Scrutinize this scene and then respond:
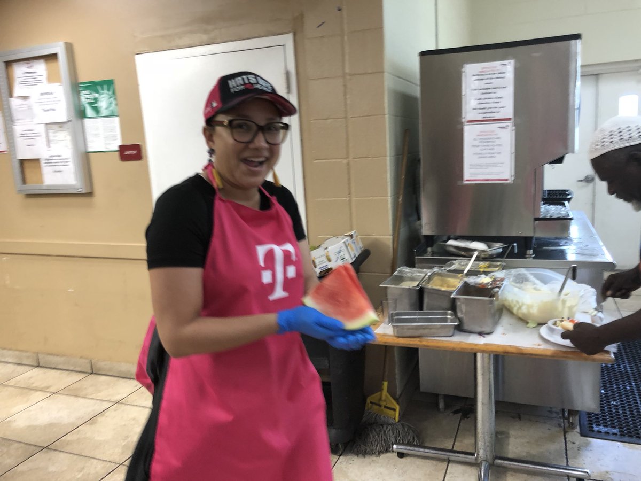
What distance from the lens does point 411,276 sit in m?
2.35

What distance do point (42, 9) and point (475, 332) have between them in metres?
3.39

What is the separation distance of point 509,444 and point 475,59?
6.42ft

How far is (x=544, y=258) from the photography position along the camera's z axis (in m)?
2.51

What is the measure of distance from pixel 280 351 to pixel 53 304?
10.2ft

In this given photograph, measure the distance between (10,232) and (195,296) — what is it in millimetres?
3403

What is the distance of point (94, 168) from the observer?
135 inches

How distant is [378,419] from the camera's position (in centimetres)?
270

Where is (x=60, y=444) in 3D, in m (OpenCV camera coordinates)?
(-1.47, 1.15, 2.83)

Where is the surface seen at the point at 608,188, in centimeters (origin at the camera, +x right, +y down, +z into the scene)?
(111, -20, 192)

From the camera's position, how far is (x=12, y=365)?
13.0 feet

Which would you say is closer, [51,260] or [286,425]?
[286,425]

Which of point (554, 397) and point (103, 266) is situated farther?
point (103, 266)

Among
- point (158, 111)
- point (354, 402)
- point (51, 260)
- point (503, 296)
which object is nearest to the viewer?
point (503, 296)

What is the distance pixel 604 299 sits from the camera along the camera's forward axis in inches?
91.9

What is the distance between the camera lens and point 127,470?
1.42m

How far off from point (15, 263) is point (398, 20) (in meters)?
3.28

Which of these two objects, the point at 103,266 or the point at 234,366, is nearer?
the point at 234,366

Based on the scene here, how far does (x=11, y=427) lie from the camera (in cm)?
305

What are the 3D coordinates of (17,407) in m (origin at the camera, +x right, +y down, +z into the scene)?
(-1.99, 1.10, 3.29)

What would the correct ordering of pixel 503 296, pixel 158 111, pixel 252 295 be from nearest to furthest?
pixel 252 295 < pixel 503 296 < pixel 158 111

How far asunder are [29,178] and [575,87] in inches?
140

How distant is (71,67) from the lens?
10.9 ft
